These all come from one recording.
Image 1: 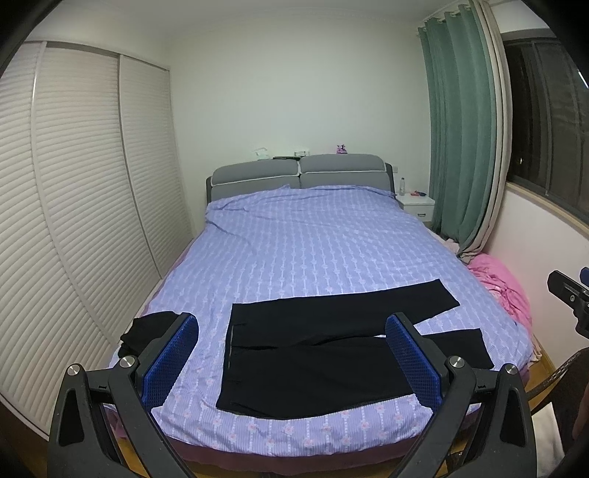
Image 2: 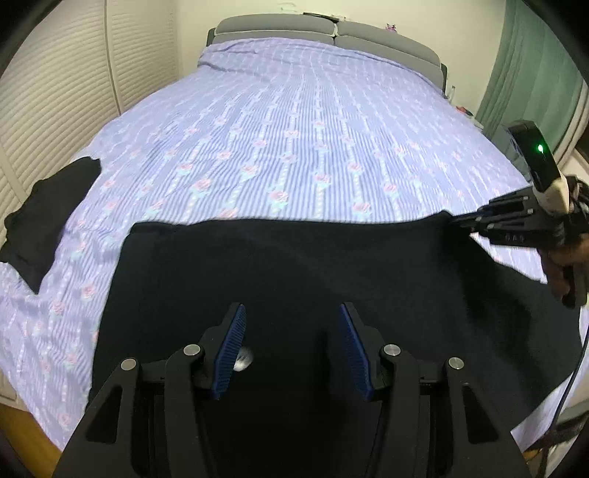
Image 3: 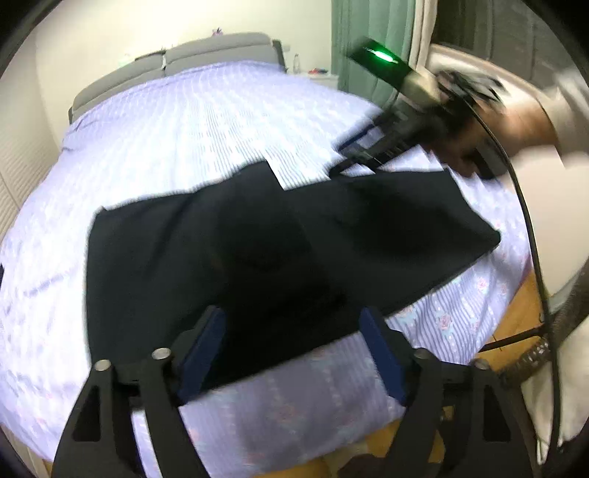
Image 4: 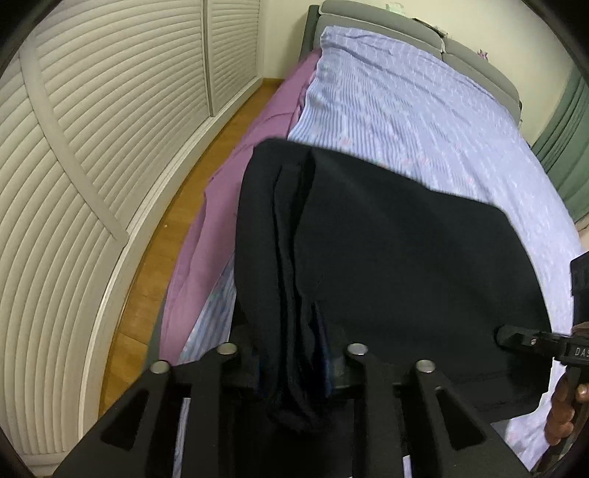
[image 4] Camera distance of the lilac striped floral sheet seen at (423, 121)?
roughly 0.42 metres
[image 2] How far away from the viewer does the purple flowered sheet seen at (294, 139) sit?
roughly 0.34 metres
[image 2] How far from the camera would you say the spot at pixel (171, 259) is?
roughly 0.17 metres
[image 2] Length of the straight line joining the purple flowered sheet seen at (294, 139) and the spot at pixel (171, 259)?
roughly 0.28 metres
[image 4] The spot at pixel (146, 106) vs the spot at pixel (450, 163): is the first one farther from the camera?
yes
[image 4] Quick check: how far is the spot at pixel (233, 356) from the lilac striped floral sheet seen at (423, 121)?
roughly 0.59 metres
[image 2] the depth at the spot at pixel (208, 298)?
roughly 0.15 metres
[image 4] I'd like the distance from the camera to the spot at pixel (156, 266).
roughly 0.76 metres
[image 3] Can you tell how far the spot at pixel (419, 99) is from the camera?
roughly 0.15 metres
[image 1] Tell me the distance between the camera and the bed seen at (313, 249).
roughly 1.21 metres
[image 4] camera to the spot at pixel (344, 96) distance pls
roughly 0.41 metres
